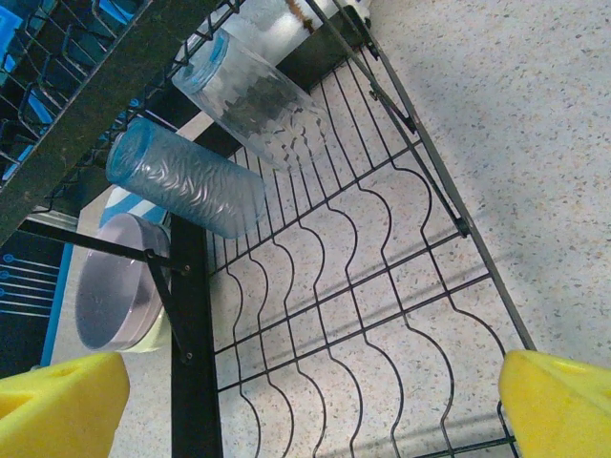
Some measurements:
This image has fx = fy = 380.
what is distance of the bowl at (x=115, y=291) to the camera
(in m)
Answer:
0.482
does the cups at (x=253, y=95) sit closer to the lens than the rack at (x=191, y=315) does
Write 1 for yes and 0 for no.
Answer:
1
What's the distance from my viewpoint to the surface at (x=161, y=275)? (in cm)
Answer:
37.1
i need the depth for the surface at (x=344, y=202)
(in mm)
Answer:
368
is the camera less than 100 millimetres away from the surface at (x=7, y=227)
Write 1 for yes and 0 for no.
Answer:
0
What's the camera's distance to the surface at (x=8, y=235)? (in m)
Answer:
0.216
